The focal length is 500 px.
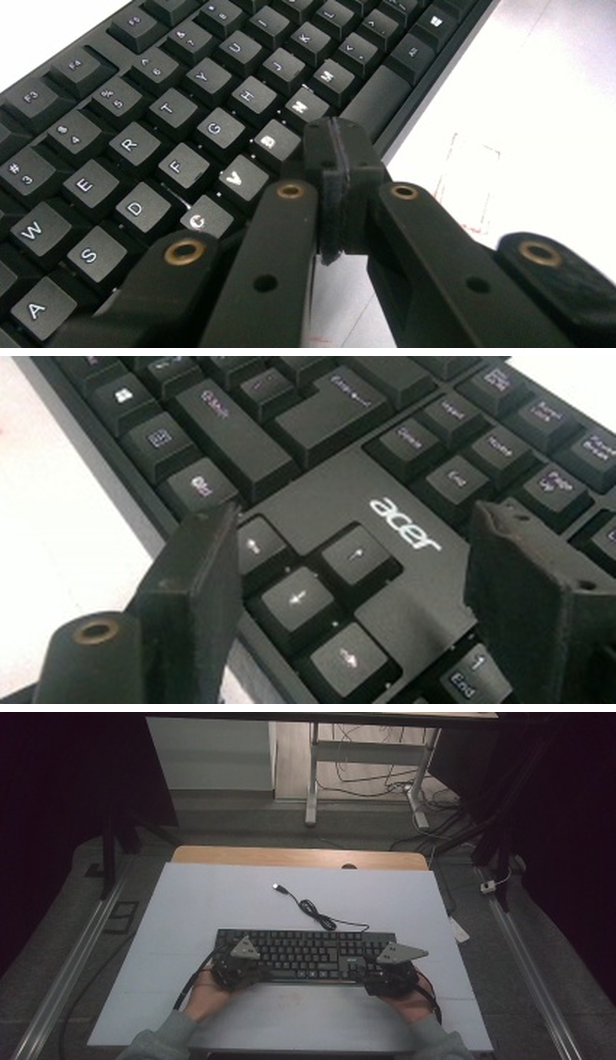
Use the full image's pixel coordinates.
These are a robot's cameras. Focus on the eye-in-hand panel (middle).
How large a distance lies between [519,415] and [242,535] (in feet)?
0.305

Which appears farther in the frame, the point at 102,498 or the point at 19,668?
the point at 102,498

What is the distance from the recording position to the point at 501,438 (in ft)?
0.487

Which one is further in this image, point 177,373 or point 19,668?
point 177,373

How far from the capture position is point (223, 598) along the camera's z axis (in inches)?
3.42

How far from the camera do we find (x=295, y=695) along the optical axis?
0.114 meters

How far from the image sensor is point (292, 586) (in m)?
0.124

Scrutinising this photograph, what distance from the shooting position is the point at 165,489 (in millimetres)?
142

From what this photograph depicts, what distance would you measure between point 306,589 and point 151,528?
0.056m

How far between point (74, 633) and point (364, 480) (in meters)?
0.096

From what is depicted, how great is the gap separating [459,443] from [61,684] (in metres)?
0.127

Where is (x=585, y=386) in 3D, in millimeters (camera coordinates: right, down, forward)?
(109, -56, 195)

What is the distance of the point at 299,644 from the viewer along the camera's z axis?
0.393 feet

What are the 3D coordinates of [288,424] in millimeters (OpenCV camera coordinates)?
(-6, -32, 152)

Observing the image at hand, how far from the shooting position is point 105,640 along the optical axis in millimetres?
66

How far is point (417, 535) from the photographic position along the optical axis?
136mm

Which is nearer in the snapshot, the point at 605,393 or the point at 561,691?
the point at 561,691

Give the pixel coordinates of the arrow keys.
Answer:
(311,584)
